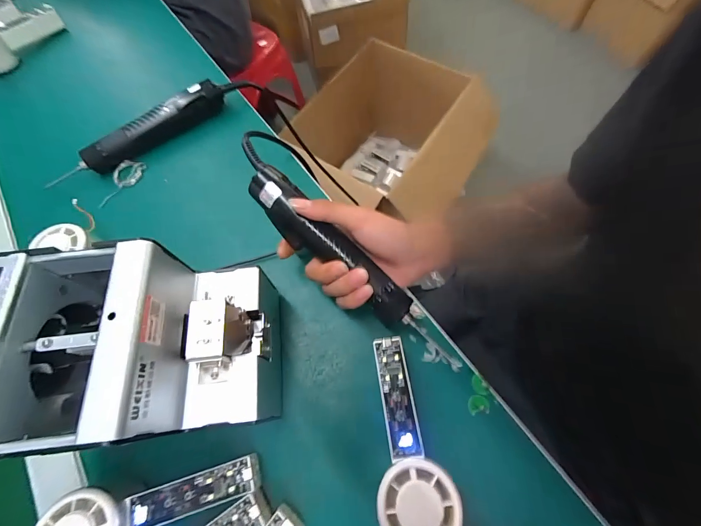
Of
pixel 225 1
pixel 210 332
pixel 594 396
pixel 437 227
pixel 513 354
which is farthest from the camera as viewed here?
pixel 225 1

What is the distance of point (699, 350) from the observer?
1.161 feet

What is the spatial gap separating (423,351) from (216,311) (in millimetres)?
198

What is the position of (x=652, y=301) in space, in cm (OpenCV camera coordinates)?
(38.0, 4.8, 39.4)

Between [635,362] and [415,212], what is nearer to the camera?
[635,362]

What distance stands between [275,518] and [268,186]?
28.0 centimetres

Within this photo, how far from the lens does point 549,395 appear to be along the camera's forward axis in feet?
1.244

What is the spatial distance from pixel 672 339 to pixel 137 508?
0.567 meters

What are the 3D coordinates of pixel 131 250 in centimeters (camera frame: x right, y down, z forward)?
(-14.9, -0.9, 21.3)

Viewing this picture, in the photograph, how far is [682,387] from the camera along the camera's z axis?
34.1 cm

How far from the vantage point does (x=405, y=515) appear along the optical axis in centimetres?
21.2

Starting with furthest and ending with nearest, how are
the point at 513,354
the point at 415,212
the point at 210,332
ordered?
1. the point at 415,212
2. the point at 513,354
3. the point at 210,332

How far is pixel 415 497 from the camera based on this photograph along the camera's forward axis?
21.5cm

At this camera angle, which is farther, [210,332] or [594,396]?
[594,396]

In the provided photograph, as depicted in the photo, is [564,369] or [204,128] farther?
[204,128]

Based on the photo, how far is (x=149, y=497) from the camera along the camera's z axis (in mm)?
246

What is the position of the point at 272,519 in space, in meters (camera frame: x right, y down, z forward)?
(-0.060, 0.197, 0.241)

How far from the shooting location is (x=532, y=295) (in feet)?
1.493

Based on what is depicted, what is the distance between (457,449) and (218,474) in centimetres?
22.9

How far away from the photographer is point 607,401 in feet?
1.179

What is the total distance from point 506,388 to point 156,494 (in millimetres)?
380

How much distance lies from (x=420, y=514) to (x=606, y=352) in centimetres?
33.0

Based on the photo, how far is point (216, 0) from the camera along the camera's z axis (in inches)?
30.08
